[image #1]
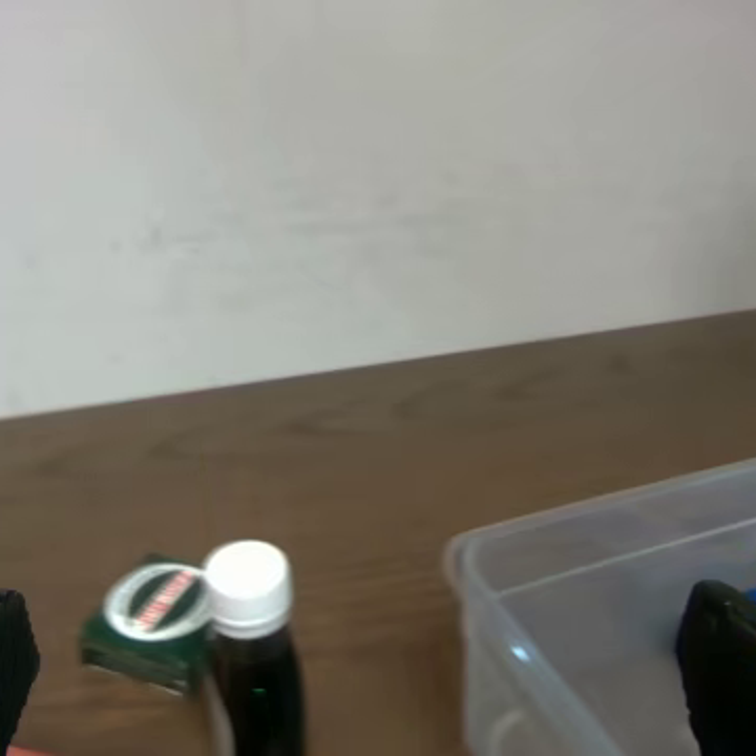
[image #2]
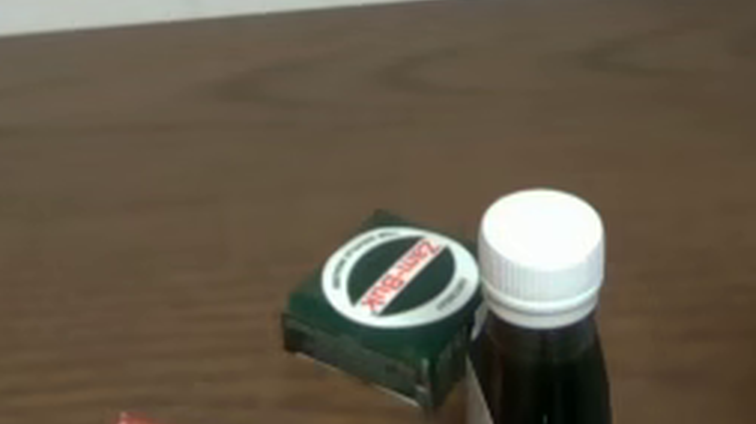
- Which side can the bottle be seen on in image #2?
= right
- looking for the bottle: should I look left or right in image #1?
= left
